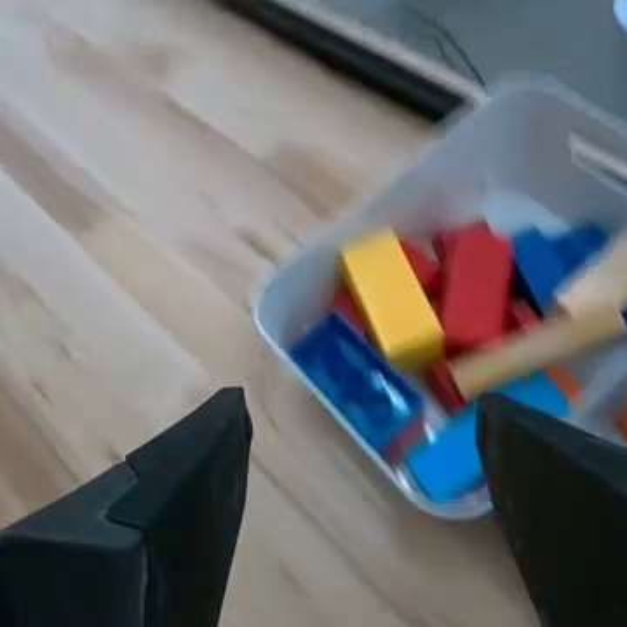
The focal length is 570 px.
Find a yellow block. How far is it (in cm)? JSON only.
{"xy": [397, 310], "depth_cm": 27.1}
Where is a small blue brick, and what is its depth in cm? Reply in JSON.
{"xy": [370, 392], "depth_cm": 26.2}
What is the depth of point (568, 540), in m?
0.075
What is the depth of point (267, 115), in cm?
42.1
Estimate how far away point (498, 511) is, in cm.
9.6
